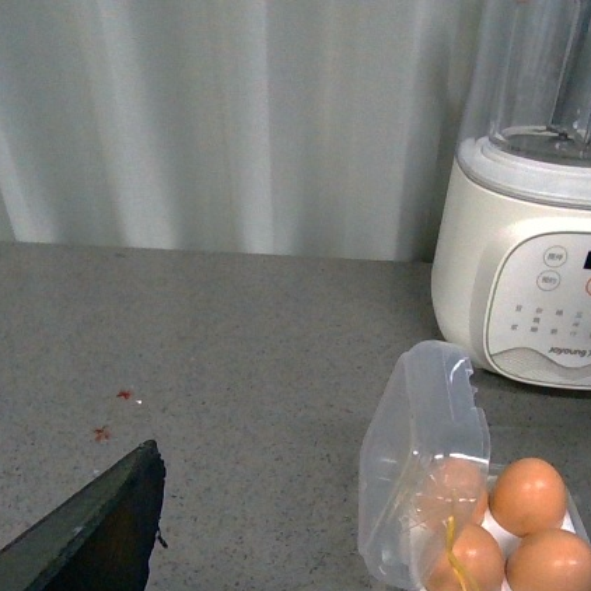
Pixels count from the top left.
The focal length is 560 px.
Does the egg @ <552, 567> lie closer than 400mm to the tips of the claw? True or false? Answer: True.
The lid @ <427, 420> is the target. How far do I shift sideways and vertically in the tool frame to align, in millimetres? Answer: Right by 28mm, down by 77mm.
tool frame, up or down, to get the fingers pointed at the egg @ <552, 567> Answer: Down.
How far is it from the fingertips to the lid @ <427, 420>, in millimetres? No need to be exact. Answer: Roughly 139mm.
